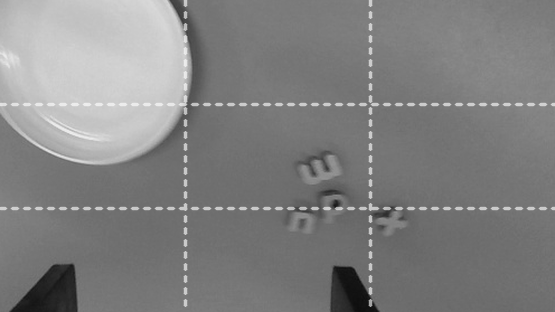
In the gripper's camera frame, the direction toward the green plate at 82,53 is up.
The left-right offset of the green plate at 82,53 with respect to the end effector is 13.2 cm left.
